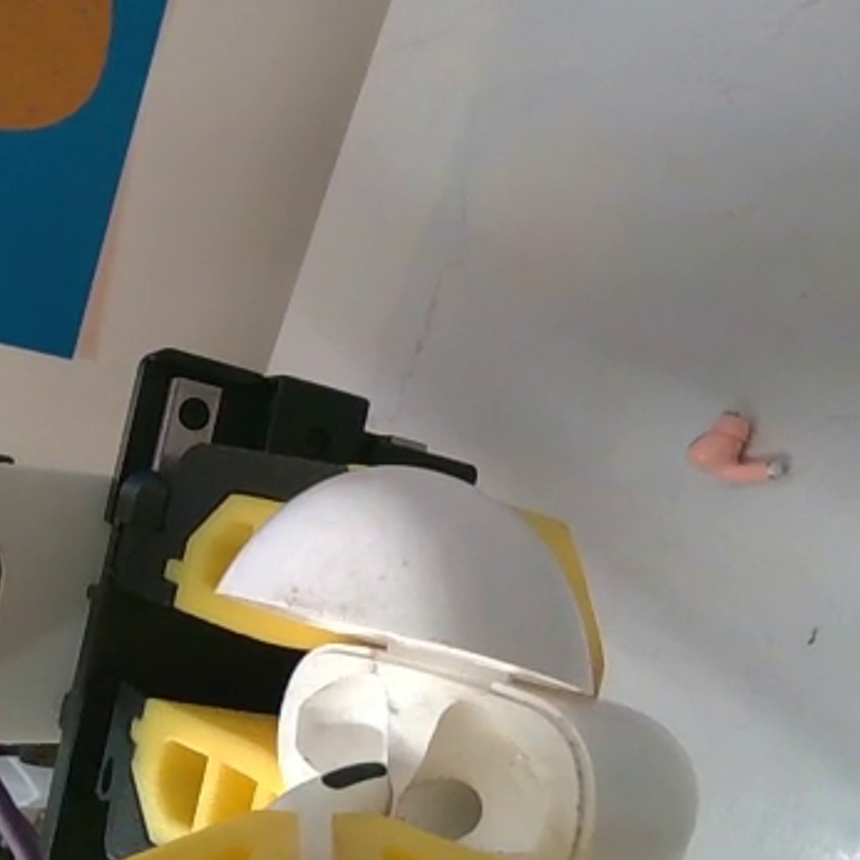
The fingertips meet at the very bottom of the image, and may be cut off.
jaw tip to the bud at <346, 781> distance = 0.010 m
